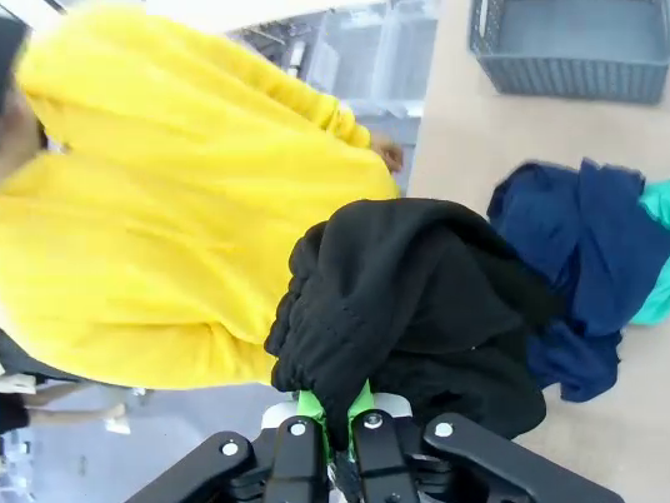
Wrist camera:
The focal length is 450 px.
### Is the camera more than 83 cm away from the navy garment seen at column 584, row 260? (Y/N)
N

### Does point column 575, row 139 or point column 140, row 127 sit farther from the camera?
Point column 575, row 139

### How far are the navy garment seen at column 584, row 260 and point column 575, row 139 from each other?
About 23.1 cm

### Tell me the distance from the viewpoint to point column 569, row 364.
About 47.9 cm

### please estimate depth for point column 133, row 292
About 46.2 cm

### Please report the distance between the lens and point column 619, row 365.
About 51.9 cm

### Depth-wise, point column 81, row 444 or point column 551, row 140: which comes first?
Point column 551, row 140

